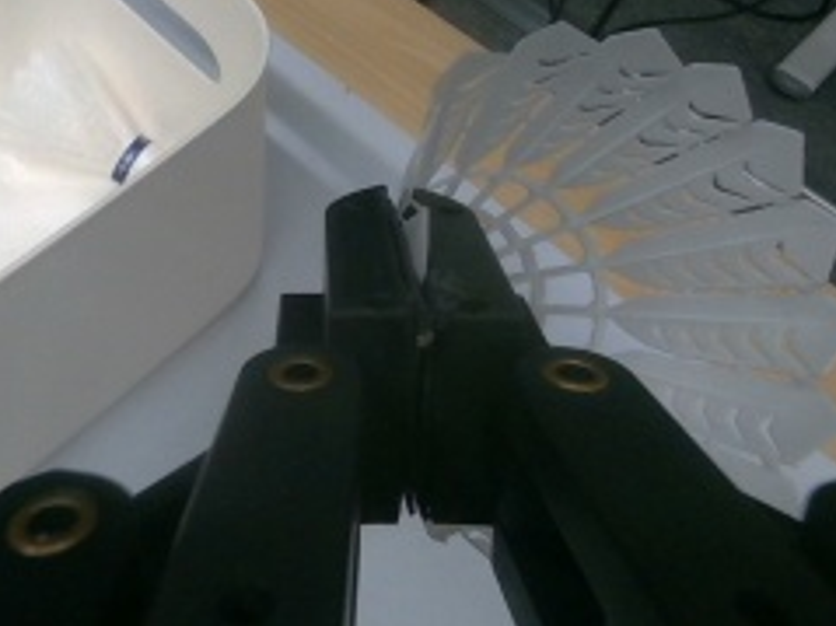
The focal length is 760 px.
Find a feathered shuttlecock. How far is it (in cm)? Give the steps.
Position in the image: (64, 127)
Opposite edges: (35, 163), (107, 92)
Size in the image = sqrt((107 - 35)^2 + (163 - 92)^2) = 101 px
True size ≈ 5.0 cm
Distance = focal length * true size / size in the image = 760 * 5.0 / 101 = 37.6 cm
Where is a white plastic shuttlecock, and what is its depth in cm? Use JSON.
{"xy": [697, 201], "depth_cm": 14.9}
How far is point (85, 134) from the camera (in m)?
0.354
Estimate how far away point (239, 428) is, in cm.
6.6
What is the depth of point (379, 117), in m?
0.409
